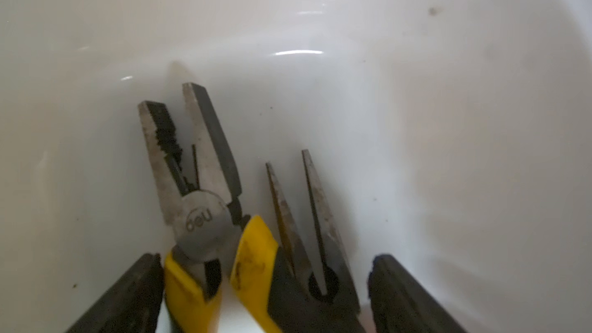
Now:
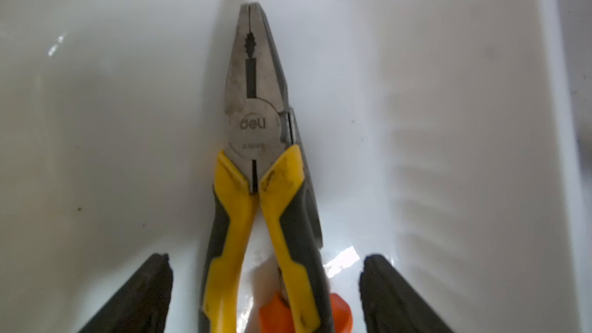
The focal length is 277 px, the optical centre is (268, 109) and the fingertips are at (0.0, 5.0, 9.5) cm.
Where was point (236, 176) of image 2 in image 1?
[187, 286]
